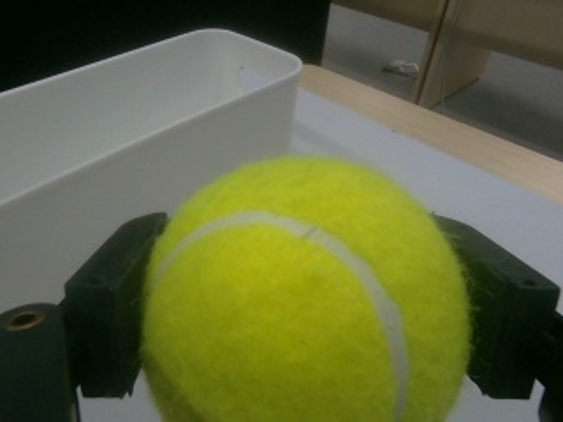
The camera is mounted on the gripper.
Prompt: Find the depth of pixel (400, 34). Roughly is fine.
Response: The depth is 2.4 m.

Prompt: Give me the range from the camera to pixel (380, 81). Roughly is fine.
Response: Close to 2.0 m.

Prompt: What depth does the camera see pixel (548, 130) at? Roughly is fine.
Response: Maybe 1.7 m.

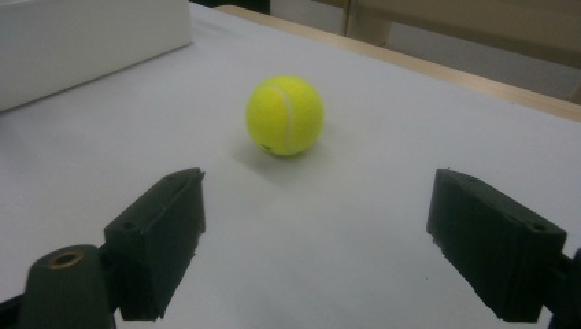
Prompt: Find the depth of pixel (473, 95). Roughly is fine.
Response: The depth is 0.4 m.

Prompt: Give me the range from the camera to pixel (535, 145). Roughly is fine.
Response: Close to 0.3 m.

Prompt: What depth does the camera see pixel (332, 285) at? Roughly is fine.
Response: Maybe 0.2 m.

